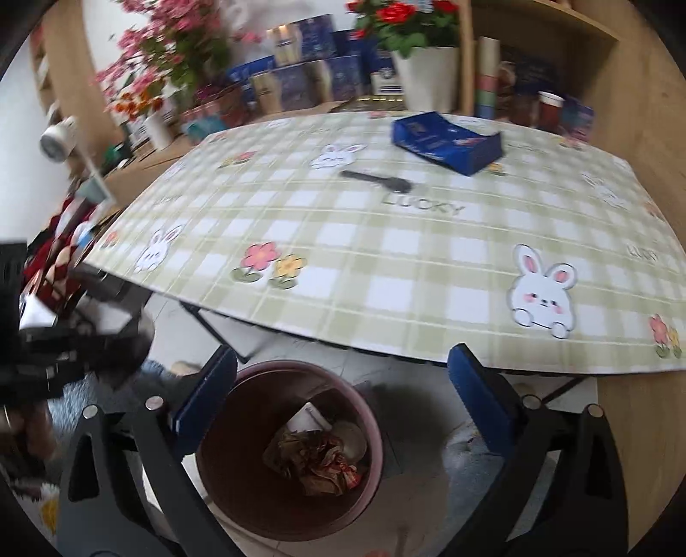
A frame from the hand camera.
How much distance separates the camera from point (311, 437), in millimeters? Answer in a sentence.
Measured from the camera, point (311, 437) is 394 mm away.
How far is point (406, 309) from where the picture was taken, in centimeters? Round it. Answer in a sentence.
The camera is separated from point (406, 309) by 20 cm.
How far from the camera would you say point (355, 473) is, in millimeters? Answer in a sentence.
In camera coordinates, point (355, 473) has a depth of 338 mm.
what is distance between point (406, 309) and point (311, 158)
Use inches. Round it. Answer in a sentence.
Going straight from point (406, 309) to point (311, 158) covers 12 in.
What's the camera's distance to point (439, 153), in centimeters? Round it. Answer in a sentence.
The estimated depth of point (439, 153) from the camera is 31 cm.
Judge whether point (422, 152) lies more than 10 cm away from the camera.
Yes.
